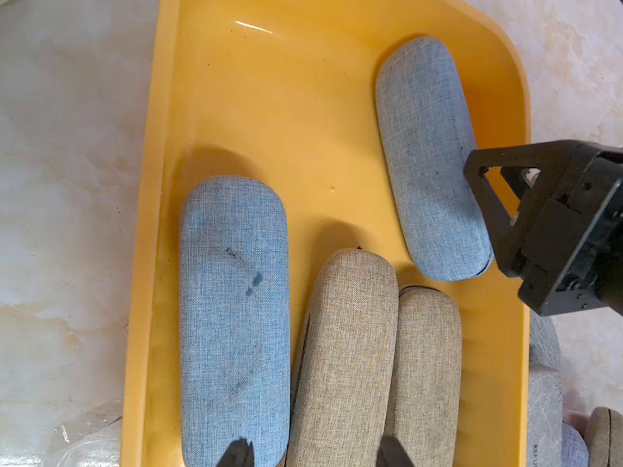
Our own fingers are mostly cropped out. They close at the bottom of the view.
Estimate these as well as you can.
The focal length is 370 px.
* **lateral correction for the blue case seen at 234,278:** left
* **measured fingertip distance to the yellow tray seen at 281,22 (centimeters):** 24
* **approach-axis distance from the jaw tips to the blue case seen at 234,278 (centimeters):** 10
